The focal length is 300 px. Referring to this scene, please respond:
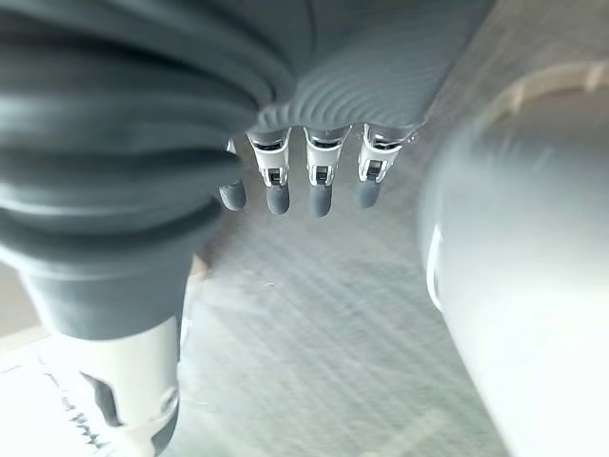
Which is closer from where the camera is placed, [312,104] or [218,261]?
[312,104]

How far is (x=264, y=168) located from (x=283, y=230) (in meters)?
0.62

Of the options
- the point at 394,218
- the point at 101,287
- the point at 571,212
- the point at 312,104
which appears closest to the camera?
the point at 101,287

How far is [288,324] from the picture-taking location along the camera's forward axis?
0.87 m

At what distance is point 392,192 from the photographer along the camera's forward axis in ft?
2.03

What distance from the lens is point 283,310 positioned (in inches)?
34.11

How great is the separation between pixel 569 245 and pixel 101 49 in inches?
7.14

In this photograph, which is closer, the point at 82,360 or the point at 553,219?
the point at 82,360

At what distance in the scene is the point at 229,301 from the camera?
986 mm

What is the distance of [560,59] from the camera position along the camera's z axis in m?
0.44

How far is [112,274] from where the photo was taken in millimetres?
49

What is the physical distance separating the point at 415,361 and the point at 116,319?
744mm

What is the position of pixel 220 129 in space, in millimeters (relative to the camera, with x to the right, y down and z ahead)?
(-14, -23, 61)

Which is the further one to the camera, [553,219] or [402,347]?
[402,347]

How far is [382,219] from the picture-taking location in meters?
0.64

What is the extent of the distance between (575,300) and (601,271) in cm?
1.6

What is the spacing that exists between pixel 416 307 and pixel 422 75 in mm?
641

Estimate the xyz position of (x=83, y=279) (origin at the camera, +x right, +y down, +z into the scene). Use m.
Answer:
(-0.033, 0.006, 0.048)

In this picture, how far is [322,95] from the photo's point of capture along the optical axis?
8.4cm

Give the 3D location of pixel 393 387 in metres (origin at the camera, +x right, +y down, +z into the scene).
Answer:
(0.252, 0.343, 0.725)

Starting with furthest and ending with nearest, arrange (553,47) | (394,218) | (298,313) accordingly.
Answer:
(298,313)
(394,218)
(553,47)

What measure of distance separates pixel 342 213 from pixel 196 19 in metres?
0.66

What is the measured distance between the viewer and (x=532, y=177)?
0.497 ft
